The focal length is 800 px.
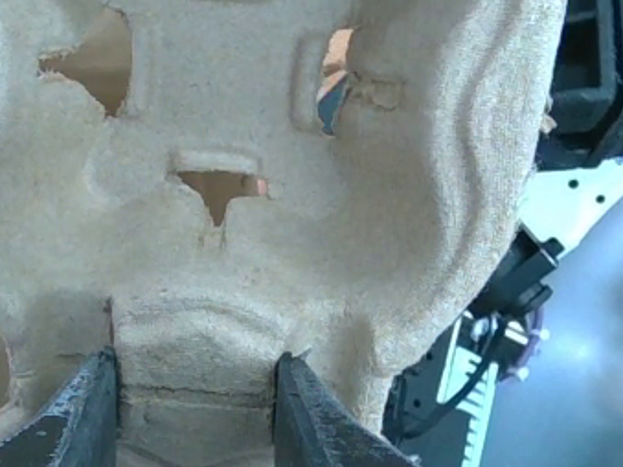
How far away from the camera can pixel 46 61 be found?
153 mm

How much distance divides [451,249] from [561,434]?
563mm

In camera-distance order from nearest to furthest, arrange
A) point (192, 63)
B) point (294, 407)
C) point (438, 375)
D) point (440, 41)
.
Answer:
1. point (294, 407)
2. point (440, 41)
3. point (192, 63)
4. point (438, 375)

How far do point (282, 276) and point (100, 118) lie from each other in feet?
0.16

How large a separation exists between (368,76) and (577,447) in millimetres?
577

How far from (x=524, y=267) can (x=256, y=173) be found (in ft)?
1.25

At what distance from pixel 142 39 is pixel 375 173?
0.173 ft

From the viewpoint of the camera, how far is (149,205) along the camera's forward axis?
0.518 feet

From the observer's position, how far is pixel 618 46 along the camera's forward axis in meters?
0.21

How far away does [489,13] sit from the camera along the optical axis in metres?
0.13

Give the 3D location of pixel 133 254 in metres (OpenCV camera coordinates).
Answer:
(-0.034, 0.004, 0.150)

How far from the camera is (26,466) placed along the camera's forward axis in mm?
86

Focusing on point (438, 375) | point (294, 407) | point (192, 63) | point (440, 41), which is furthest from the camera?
point (438, 375)

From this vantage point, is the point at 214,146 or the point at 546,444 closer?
the point at 214,146

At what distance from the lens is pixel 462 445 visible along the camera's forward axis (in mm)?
612

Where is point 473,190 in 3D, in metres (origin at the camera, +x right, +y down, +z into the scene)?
(0.027, -0.007, 0.141)

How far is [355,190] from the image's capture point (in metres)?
0.16

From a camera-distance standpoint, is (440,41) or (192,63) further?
(192,63)

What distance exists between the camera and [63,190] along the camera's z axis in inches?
5.98

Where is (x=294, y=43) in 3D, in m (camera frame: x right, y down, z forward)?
(-0.004, -0.037, 0.158)

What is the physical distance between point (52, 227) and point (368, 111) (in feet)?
0.21

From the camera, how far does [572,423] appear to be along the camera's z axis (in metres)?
0.66

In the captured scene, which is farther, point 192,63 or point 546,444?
point 546,444
